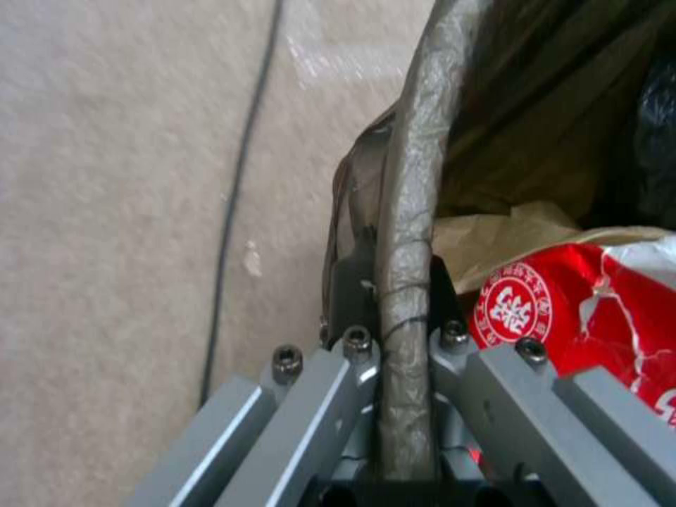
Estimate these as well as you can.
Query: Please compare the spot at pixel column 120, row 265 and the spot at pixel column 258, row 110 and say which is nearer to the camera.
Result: The spot at pixel column 120, row 265 sits closer.
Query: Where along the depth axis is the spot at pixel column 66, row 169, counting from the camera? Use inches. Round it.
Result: It's about 15 in away.
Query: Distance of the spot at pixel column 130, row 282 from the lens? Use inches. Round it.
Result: Estimated at 14 in.
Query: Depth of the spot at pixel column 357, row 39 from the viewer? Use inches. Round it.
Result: Roughly 18 in from the viewpoint.
